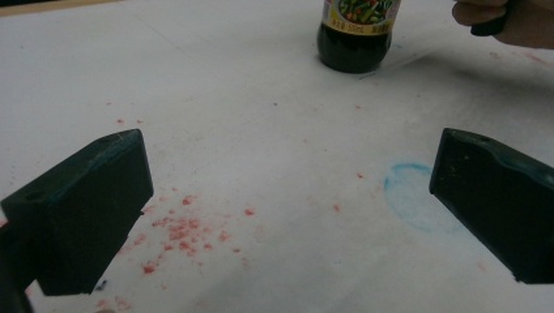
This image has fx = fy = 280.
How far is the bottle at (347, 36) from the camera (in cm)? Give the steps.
True span ≈ 6.2 cm
Edge pixels: (318, 36), (391, 36)
Apparent span = 391 - 318 = 73 px
Depth = focal length × true span / apparent span = 280 × 6.2 / 73 = 23.8 cm
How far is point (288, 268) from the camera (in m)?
0.126
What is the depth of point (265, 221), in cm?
14.2
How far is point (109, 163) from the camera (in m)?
0.068
